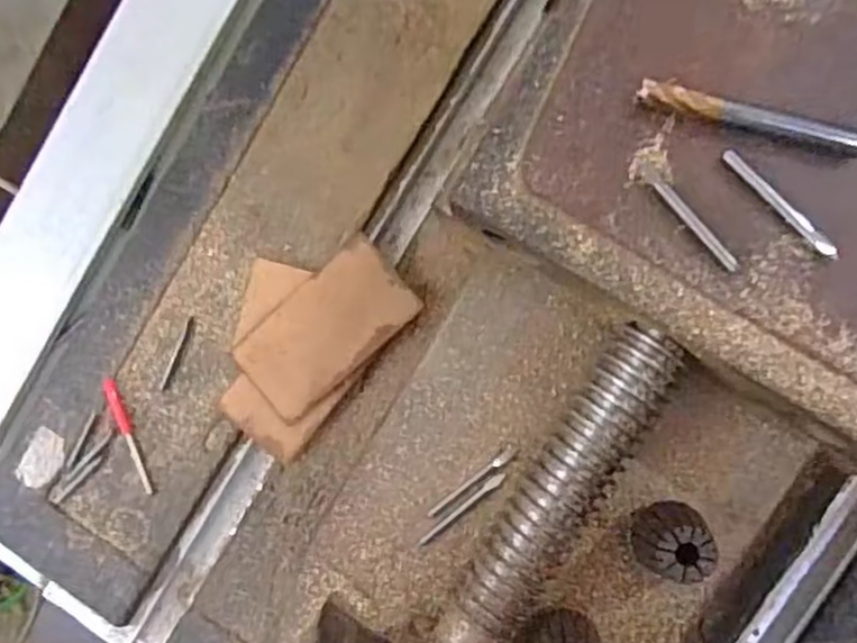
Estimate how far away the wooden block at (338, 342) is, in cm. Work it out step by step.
Opposite edges: (257, 390), (393, 270)
Actual span across the line of sight ≈ 6.9 cm
Span in the image = √((393 − 257)² + (390 − 270)²) = 181 px
Focal length ≈ 750 px
Depth = focal length × actual span ÷ span in the image = 750 × 6.9 ÷ 181 = 28.6 cm
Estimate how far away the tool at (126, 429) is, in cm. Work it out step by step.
Opposite edges: (104, 379), (154, 492)
Actual span across the line of sight ≈ 5.0 cm
Span in the image = √((154 − 104)² + (492 − 379)²) = 124 px
Depth = focal length × actual span ÷ span in the image = 750 × 5.0 ÷ 124 = 30.2 cm
